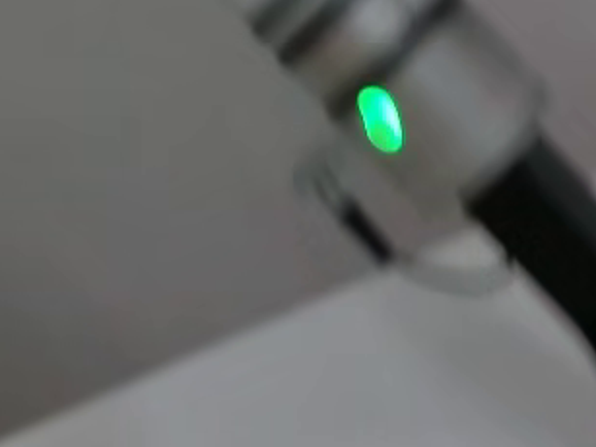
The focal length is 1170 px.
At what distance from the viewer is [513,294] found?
0.754m

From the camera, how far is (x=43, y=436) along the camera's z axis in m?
0.779

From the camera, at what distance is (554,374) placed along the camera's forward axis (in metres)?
0.658

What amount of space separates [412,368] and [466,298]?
7.9 centimetres

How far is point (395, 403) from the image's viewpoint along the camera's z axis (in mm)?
682

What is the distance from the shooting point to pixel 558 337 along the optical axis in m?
0.690

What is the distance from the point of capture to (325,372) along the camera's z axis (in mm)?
738

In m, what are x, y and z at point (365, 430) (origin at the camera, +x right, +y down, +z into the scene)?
(0.038, 0.114, 0.664)

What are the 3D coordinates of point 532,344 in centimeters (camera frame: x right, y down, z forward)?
(13.7, 7.0, 69.3)

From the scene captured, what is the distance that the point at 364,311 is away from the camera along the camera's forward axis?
0.797 m

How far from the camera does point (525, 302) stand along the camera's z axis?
74.2 centimetres

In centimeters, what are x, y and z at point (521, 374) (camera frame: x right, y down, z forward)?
(12.5, 8.4, 66.8)

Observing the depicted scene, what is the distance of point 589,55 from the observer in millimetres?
891

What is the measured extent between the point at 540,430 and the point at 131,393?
0.298 metres
